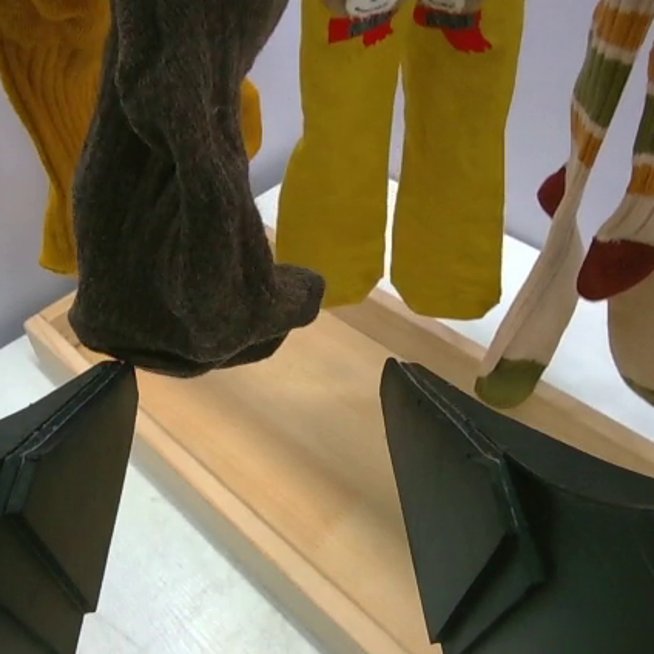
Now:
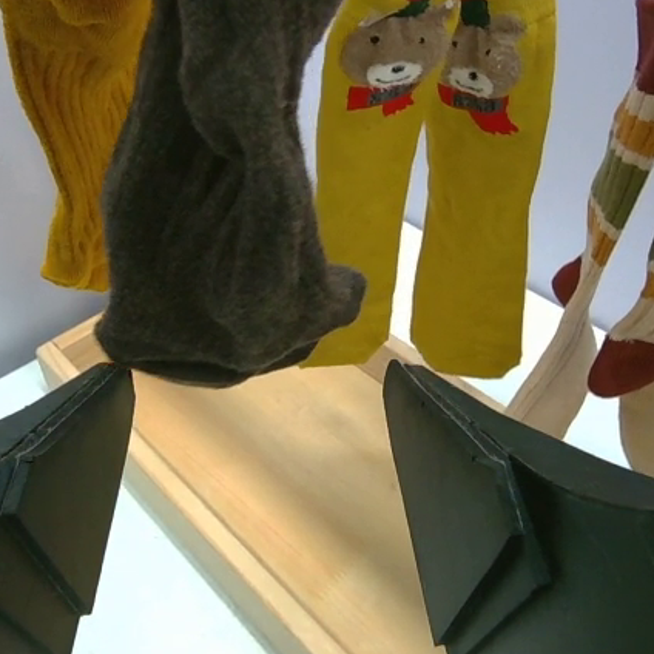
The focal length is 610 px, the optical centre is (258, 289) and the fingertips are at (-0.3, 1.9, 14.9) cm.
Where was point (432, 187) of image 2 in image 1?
[408, 117]
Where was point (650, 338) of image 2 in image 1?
[636, 236]
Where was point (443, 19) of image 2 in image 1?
out of view
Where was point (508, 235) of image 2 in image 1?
[484, 161]
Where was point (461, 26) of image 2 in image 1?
out of view
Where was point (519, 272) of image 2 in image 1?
[496, 201]
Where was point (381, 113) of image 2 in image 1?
[362, 43]
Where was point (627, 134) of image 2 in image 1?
[608, 30]
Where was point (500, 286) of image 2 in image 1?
[478, 217]
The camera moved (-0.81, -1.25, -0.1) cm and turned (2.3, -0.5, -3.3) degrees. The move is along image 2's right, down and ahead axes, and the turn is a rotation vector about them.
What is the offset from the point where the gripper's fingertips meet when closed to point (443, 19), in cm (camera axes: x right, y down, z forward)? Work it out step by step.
In image 1: out of view, so can't triangulate
Depth: about 26.2 cm
Right of the camera = (x - centre x) * depth / focal length = (443 - 258) * 26.2 / 610 = 7.9 cm
Down from the camera = (y - centre y) * depth / focal length = (19 - 289) * 26.2 / 610 = -11.6 cm
From the fingertips = (right, down, depth) - fingertips = (7.9, -11.6, 26.2) - (-0.3, 1.9, 14.9) = (8.2, -13.5, 11.3) cm
Between the fingers? no
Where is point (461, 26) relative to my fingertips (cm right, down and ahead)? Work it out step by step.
In image 1: out of view, so can't triangulate
Depth: about 28.8 cm
Right of the camera = (x - centre x) * depth / focal length = (461 - 258) * 28.8 / 610 = 9.6 cm
Down from the camera = (y - centre y) * depth / focal length = (26 - 289) * 28.8 / 610 = -12.4 cm
From the fingertips = (right, down, depth) - fingertips = (9.6, -12.4, 28.8) - (-0.3, 1.9, 14.9) = (9.9, -14.3, 13.9) cm
Between the fingers? no
